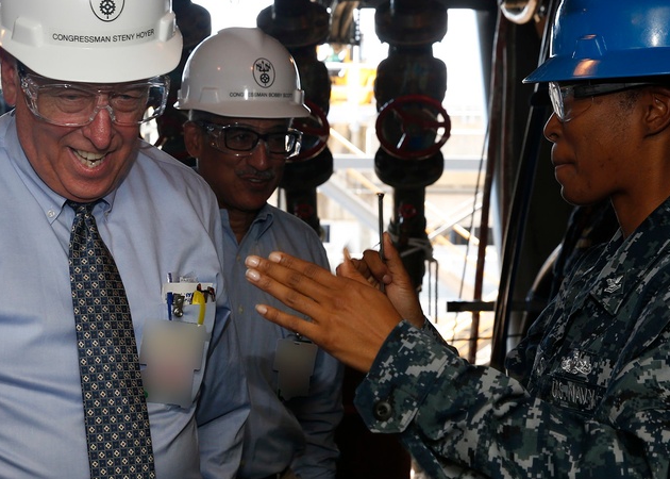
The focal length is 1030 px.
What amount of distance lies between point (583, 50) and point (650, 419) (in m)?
0.64

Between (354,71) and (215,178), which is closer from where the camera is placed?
(215,178)

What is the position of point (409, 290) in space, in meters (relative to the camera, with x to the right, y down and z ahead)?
(0.13, 0.09, 1.76)

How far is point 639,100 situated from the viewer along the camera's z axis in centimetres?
164

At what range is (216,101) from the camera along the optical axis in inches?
119

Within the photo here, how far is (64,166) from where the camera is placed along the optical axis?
1803 millimetres

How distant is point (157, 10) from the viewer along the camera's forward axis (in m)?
1.91

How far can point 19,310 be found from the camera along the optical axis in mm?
1702

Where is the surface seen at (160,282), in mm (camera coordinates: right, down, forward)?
(-328, 81, 1919)

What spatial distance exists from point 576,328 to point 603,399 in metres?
0.32

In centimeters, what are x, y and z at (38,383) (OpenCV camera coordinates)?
(-50, 24, 170)

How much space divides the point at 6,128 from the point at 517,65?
5.59m

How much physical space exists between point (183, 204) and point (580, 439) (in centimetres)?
102

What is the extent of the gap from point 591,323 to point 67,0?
1.04 metres

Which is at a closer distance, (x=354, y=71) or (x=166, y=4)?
(x=166, y=4)

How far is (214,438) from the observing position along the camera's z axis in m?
2.12

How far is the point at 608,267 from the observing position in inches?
65.5

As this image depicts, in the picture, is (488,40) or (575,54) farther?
(488,40)

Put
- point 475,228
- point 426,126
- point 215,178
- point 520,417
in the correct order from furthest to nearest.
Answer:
point 475,228, point 426,126, point 215,178, point 520,417

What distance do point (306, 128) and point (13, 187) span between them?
2.84 m

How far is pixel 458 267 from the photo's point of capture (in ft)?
60.7

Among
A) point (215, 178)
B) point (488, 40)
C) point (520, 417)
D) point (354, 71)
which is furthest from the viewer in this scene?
point (354, 71)

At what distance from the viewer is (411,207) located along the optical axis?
5491 millimetres
